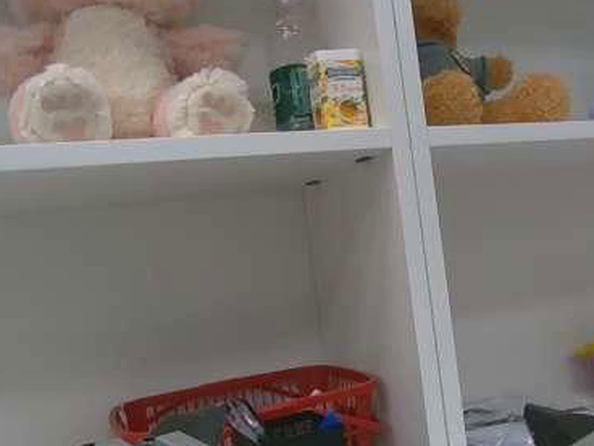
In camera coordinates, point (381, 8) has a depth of 56.6 cm.
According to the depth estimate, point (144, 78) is 58.5 cm from the camera.
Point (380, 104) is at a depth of 57.2 cm.
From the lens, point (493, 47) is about 90.3 cm away.
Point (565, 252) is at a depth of 90.6 cm.
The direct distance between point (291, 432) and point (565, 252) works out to 56.5 cm.
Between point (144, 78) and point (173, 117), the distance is 7.8 cm.
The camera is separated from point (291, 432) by 53.5 cm.
